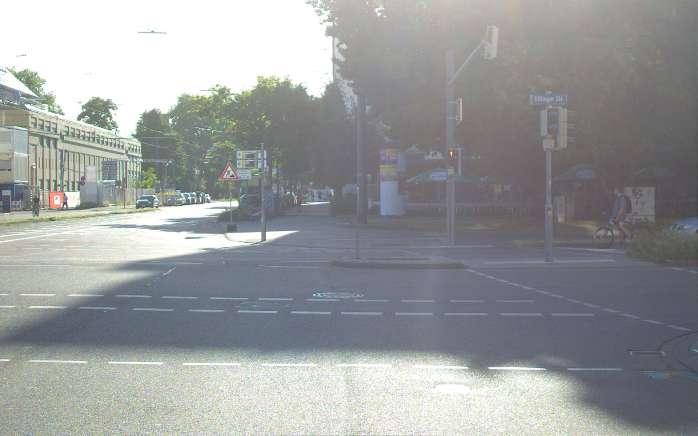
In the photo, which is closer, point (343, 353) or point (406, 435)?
point (406, 435)

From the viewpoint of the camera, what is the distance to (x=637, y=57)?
41.7 metres

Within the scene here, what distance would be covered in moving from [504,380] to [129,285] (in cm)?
1038

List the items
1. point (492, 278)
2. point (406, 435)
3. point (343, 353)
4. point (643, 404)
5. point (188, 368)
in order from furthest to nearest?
point (492, 278), point (343, 353), point (188, 368), point (643, 404), point (406, 435)

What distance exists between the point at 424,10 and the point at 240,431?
136ft

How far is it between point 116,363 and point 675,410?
16.6 feet

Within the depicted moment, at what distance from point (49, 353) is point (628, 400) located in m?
5.61

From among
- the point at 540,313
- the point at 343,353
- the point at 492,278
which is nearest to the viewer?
the point at 343,353

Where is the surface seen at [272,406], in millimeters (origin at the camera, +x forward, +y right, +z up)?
(9360, -557, -1439)

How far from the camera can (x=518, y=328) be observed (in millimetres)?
14951

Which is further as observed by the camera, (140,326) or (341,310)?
(341,310)

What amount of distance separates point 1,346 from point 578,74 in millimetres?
33007

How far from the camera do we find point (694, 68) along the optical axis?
4226 cm

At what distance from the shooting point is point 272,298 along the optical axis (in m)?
18.5

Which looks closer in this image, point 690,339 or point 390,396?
point 390,396

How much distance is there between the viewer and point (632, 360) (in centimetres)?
1232

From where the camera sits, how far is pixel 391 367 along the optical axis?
11498 millimetres

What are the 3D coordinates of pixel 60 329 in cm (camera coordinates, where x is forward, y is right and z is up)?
(1409, -323, -130)

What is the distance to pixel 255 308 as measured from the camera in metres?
16.9

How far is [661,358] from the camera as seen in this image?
12.6 metres

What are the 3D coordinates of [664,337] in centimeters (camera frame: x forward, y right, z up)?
(1422, 362, -140)

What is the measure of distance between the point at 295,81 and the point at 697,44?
37532mm

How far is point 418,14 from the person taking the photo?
159 feet
